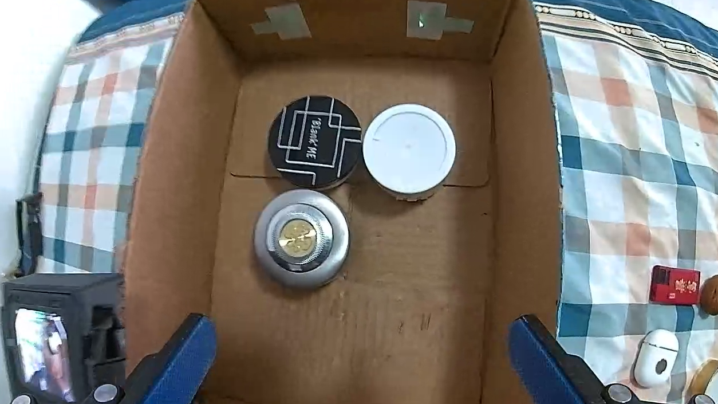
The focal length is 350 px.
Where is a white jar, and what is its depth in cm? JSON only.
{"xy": [410, 152], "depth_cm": 25.3}
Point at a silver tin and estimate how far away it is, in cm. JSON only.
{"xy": [302, 240], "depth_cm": 23.9}
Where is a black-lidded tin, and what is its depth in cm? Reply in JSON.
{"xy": [315, 143], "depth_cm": 27.3}
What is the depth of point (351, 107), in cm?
30.6
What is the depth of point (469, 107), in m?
0.292
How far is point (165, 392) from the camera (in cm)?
7.2
